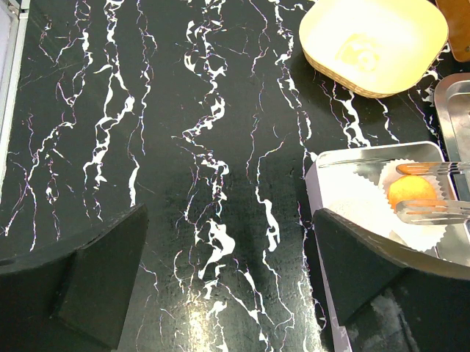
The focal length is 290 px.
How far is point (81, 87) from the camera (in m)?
0.347
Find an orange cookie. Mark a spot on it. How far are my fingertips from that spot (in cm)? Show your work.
Where the fingertips would meet: at (232, 215), depth ≈ 14.9 cm
Orange cookie: at (413, 191), depth ≈ 25.0 cm
Ahead = object depth - fingertip depth = 25.0 - 14.9 = 10.1 cm
Right of the fingertips ≈ 15.8 cm
Down from the fingertips ≈ -0.8 cm
Straight-line distance = √(ahead² + right² + down²) = √(10.1² + 15.8² + (-0.8)²) = 18.8 cm
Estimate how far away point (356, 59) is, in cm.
34.2
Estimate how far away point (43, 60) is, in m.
0.361
